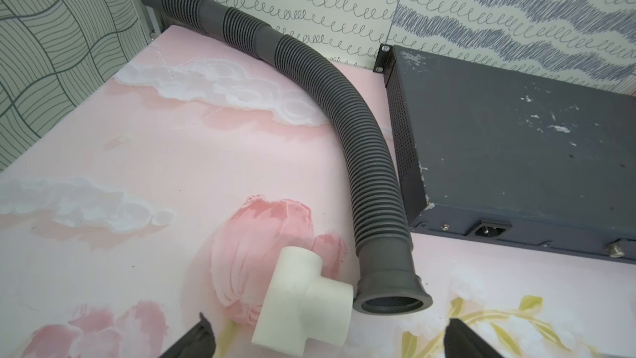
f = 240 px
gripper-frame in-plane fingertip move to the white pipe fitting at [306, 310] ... 1.5 cm to the left and 4.5 cm down
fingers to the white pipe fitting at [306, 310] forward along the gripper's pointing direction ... 4.7 cm
